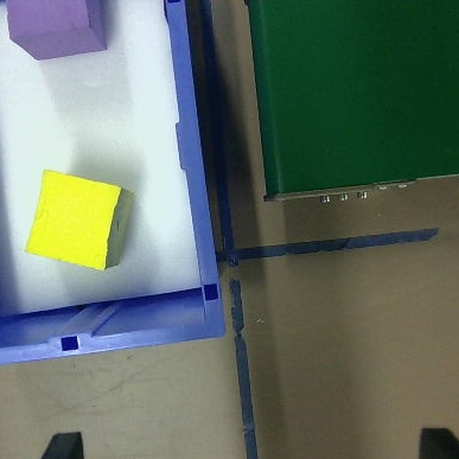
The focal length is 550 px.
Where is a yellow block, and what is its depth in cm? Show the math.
Location: (77, 218)
Endpoints: (70, 263), (88, 179)
Apparent span = √((88 − 70)² + (263 − 179)²) = 86 px
Actual span ≈ 6.2 cm
Distance from the camera = focal length × actual span / apparent span = 550 × 6.2 / 86 = 39.7 cm
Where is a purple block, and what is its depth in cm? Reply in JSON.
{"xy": [50, 11], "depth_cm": 39.7}
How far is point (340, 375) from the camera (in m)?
0.491
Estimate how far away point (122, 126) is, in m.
0.450
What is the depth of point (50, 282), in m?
0.455
